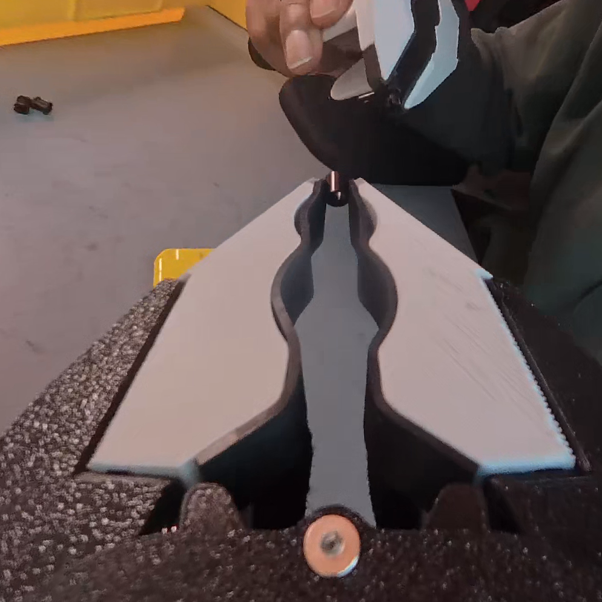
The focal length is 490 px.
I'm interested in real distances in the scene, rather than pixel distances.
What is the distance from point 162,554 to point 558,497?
0.153ft

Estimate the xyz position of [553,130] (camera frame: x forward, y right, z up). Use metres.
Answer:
(0.347, 0.196, 0.133)

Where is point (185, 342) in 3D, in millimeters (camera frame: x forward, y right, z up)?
(85, -19, -6)

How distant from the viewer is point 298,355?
8.3 cm

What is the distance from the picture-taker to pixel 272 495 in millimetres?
203

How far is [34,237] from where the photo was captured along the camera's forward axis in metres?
0.229

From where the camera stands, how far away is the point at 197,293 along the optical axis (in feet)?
0.313

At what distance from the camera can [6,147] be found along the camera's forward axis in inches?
9.89

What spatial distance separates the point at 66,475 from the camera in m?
0.069

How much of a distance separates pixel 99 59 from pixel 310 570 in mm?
358

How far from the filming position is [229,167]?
31.4 cm

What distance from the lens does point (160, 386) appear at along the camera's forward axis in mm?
79

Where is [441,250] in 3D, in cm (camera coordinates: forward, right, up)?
(10.2, 3.0, 1.1)

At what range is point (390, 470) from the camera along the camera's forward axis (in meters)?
0.079
